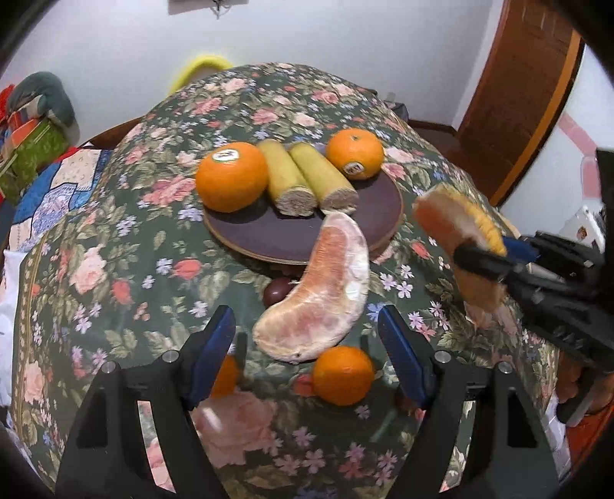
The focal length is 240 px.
Based on this photo, what's the distance between the small dark fruit at x=278, y=289 and the dark purple plate at x=268, y=238? Use a full sentence.
Answer:
A straight line from the small dark fruit at x=278, y=289 to the dark purple plate at x=268, y=238 would be 4.9 centimetres long.
In terms of depth, which comes first from the camera: the small dark fruit at x=278, y=289 or the point at x=362, y=56? Use a full sentence.
Answer:
Of the small dark fruit at x=278, y=289 and the point at x=362, y=56, nearest the camera position is the small dark fruit at x=278, y=289.
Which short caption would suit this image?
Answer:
Black grippers at work over fruit and a dark plate on a floral tablecloth.
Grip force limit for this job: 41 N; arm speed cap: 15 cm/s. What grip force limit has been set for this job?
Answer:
41 N
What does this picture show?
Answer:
A gripper's black fingers reach over a table with a floral cloth, where orange fruits, a large peeled citrus segment and a dark round plate holding more food are laid out, while another gripper at the right holds up an item.
